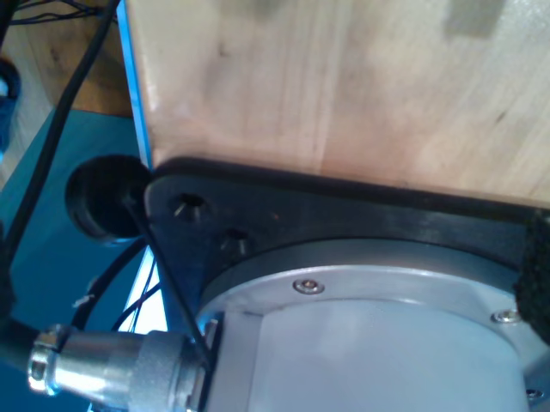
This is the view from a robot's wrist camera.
Could you estimate how far the brushed metal flange at (361,293) is from the camera, in millimeters? A rough figure will do. Write numbers in words.
Answer: one hundred thirty-nine millimetres
How far are the black mounting plate at (301,215) and the brushed metal flange at (361,293) from each other, in millimeters? A rough figure will do. Write numbers in words.
Answer: twenty-eight millimetres
How far into the scene is the black mounting plate at (301,215), counting from the camera, in millimeters? A rough figure will do. Write numbers in words.
Answer: one hundred thirty millimetres
Which one is more distant from the lens: the spot at pixel (173,350) or the spot at pixel (113,266)?
Answer: the spot at pixel (113,266)
Give me the range from the camera to the knurled connector at (113,365). In millimeters, please. A rough figure will do. Write numbers in words.
Answer: one hundred forty-eight millimetres
